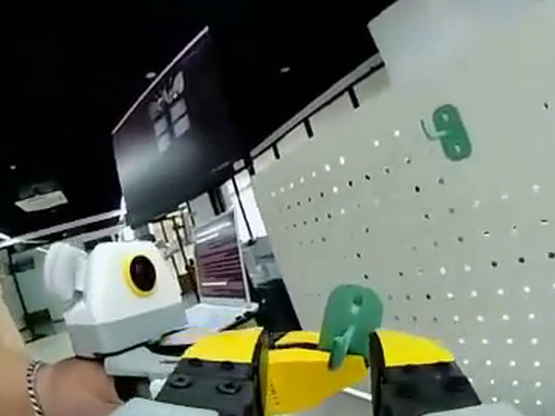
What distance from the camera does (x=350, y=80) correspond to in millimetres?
3605

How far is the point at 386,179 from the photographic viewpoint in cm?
28.8

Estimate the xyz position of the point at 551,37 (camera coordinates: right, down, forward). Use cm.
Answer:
(17.3, -10.7, 12.9)

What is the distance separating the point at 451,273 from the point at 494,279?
42 mm

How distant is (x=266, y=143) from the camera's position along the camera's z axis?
4.921 m

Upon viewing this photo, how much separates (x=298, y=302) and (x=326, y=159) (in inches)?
9.58

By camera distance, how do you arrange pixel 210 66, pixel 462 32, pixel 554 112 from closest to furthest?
pixel 554 112 → pixel 210 66 → pixel 462 32

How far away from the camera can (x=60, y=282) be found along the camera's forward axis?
164 millimetres

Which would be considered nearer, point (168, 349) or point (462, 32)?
point (168, 349)

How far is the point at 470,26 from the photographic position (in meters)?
1.978

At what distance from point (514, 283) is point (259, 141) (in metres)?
4.893

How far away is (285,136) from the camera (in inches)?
182.91

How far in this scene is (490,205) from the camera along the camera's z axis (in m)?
0.207

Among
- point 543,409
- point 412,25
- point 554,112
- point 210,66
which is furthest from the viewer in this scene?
point 412,25

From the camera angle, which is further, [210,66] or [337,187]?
[210,66]

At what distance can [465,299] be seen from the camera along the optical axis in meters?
0.243

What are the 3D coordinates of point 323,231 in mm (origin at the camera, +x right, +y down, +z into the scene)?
(55, 29, 390)

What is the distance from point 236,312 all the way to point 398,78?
8.607ft

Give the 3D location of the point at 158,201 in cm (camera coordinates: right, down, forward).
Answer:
(-34.3, -1.5, 88.6)

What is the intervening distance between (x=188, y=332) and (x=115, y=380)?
6.4 centimetres

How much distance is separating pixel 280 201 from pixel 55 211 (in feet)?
21.379

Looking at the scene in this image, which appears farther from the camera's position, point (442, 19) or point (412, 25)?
point (412, 25)

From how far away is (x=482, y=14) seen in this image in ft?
6.081
